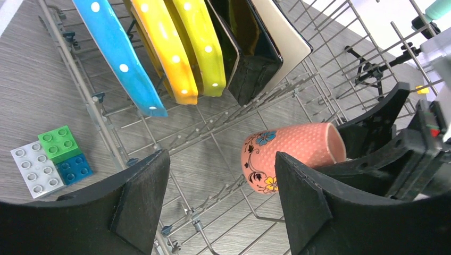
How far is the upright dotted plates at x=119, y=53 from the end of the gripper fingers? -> 0.127m
